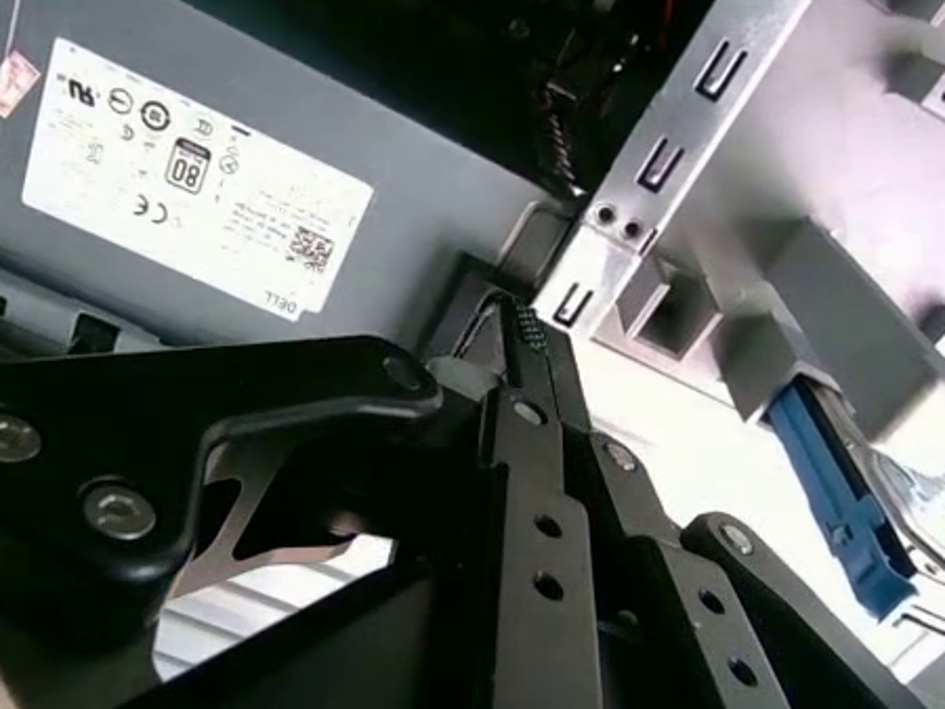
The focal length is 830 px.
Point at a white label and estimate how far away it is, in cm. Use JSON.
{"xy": [133, 162], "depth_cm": 19.6}
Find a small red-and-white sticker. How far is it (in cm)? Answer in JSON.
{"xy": [15, 76], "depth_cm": 18.6}
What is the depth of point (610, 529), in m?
0.11
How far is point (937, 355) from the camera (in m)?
0.25
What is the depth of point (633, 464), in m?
0.12
